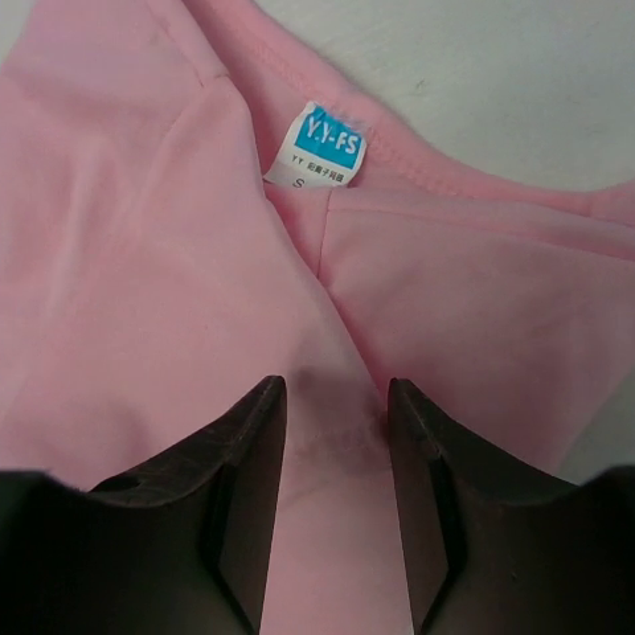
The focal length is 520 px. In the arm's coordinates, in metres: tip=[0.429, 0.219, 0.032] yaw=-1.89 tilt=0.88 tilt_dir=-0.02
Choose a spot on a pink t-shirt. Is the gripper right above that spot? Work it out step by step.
Pink t-shirt: at (121, 277)
Spot straight below the gripper: (337, 380)
Error right in the picture ≈ -0.084 m
Error up in the picture ≈ 0.032 m
Picture right, in the arm's axes = (cos(yaw), sin(yaw)) = (cos(-1.89), sin(-1.89)) = (-0.314, -0.949)
Picture up, in the arm's axes = (-sin(yaw), cos(yaw)) = (0.949, -0.314)
Move = error right * picture right + error up * picture up = -0.084 * (-0.314, -0.949) + 0.032 * (0.949, -0.314) = (0.057, 0.070) m
Goal = tip + move = (0.429, 0.219) + (0.057, 0.070) = (0.486, 0.289) m
Length of the move = sqrt(0.057^2 + 0.070^2) = 0.090 m
Lined up (within 0.02 m)? 0.090 >= 0.02, so no
